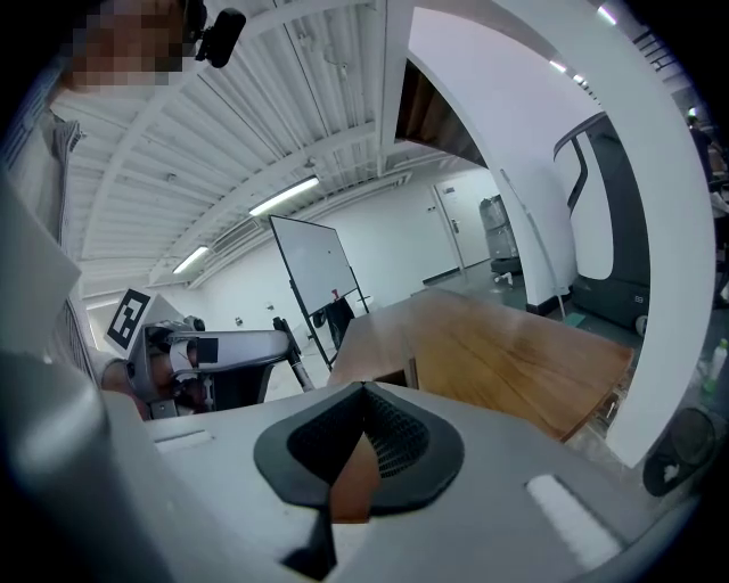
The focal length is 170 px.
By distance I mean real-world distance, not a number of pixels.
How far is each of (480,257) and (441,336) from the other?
148.69 inches

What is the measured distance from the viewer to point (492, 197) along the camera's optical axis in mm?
1733

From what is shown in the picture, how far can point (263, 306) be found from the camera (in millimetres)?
3655

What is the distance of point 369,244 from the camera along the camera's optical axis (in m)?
3.49

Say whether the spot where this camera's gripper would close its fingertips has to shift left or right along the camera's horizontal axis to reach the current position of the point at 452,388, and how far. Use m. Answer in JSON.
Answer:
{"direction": "right", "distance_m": 0.171}

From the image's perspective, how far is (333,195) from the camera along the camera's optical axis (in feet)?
10.35

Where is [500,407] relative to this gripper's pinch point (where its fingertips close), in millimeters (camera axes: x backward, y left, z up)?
(-87, -214, -122)

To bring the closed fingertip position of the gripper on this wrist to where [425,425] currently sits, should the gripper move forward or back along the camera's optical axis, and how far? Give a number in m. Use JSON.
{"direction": "back", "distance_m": 0.039}

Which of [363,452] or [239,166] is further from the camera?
[239,166]

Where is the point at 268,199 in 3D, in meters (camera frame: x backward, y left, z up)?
(-2.120, 1.398, 1.344)

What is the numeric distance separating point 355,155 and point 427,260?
238.6cm

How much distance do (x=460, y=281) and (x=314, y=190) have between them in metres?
3.10

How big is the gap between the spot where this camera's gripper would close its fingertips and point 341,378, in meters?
0.41

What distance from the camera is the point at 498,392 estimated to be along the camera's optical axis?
222mm

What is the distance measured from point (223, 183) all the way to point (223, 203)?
0.30 metres

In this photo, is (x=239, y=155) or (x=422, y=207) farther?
(x=422, y=207)

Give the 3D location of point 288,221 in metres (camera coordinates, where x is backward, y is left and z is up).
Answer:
(-1.402, 0.682, 0.638)

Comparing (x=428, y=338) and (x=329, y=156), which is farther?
(x=329, y=156)

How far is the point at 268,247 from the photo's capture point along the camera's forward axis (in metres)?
3.47

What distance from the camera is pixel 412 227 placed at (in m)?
3.40

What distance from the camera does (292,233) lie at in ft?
4.60

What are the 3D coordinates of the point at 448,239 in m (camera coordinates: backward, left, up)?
(-3.378, -1.768, 1.133)

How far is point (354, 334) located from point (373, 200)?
333.8 centimetres

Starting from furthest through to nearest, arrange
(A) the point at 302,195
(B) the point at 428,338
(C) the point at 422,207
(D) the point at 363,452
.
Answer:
1. (C) the point at 422,207
2. (A) the point at 302,195
3. (B) the point at 428,338
4. (D) the point at 363,452

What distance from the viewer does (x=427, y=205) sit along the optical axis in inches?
130.44

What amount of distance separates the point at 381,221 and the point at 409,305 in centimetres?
293.3

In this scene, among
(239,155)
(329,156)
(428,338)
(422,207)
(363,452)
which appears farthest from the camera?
(422,207)
